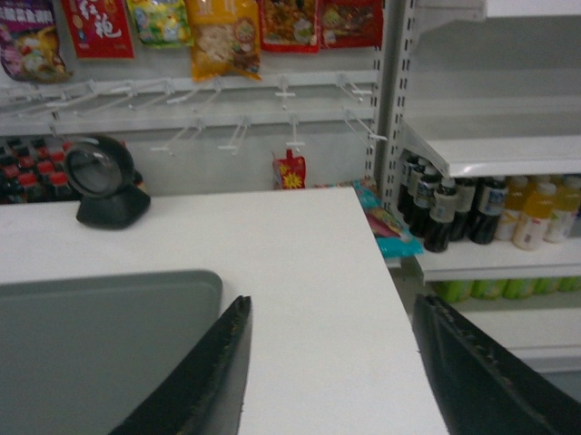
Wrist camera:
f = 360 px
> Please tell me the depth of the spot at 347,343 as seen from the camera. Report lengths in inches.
14.9 inches.
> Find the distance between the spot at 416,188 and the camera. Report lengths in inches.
40.6 inches.
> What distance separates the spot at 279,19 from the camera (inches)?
34.7 inches.
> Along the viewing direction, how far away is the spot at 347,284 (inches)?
17.8 inches.
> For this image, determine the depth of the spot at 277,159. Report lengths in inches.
42.2 inches.
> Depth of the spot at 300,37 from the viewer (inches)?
35.9 inches.
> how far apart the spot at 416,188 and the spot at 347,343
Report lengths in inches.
29.4 inches.
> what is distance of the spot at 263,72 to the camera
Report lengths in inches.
38.1 inches.
